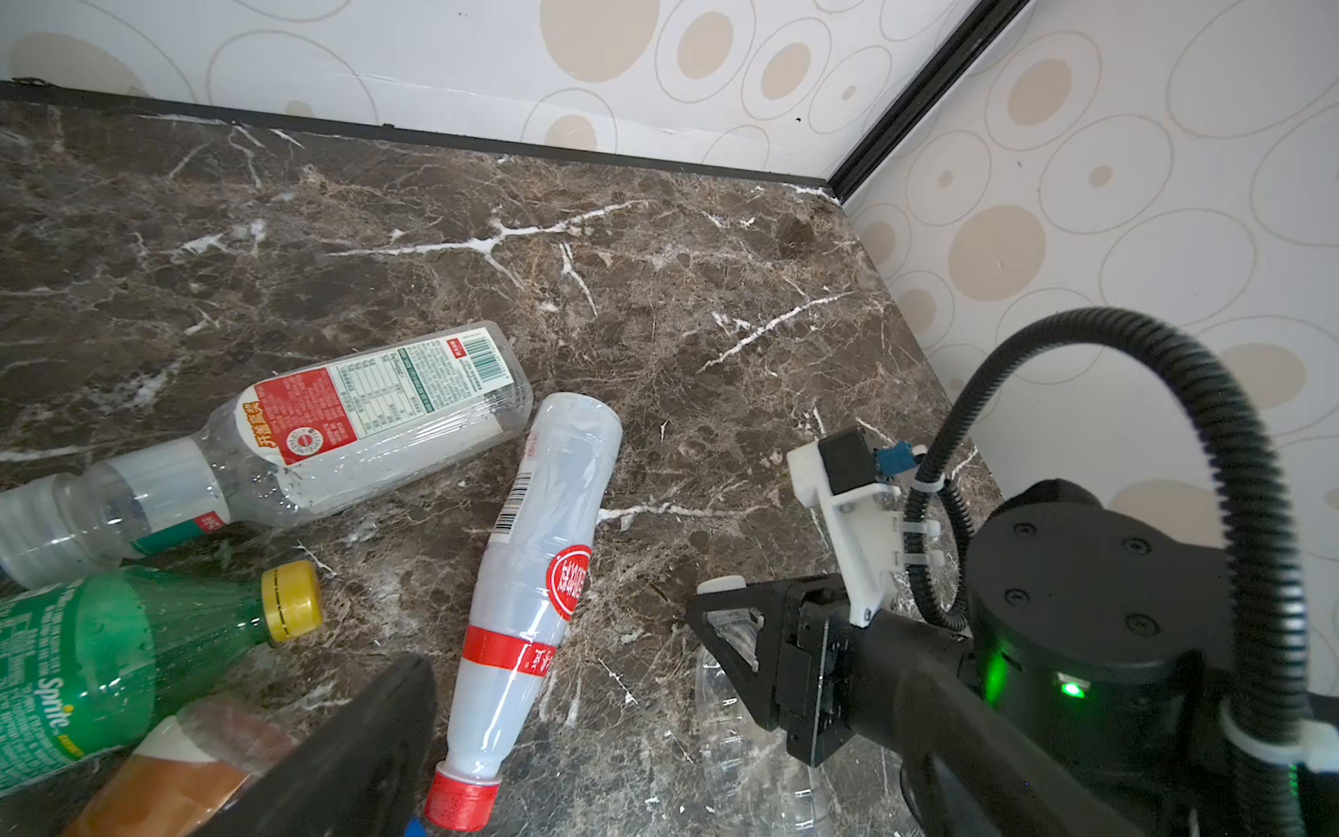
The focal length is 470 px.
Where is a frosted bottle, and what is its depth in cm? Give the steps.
Location: (323, 437)
Opposite edges: (239, 395), (280, 527)
Size in the image = √((280 − 239)² + (527 − 395)²) = 138 px
Physical size ≈ 5.8 cm
Distance from the camera = focal length × physical size ÷ size in the image = 470 × 5.8 ÷ 138 = 19.8 cm
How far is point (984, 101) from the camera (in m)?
0.555
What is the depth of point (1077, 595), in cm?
13.7
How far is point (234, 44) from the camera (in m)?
0.316
